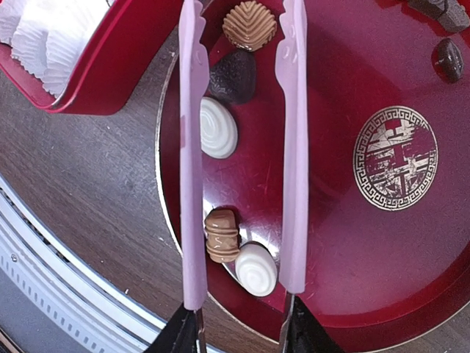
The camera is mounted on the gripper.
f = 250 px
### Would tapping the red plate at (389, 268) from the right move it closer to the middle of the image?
Yes

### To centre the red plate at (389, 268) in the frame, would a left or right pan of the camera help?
Right

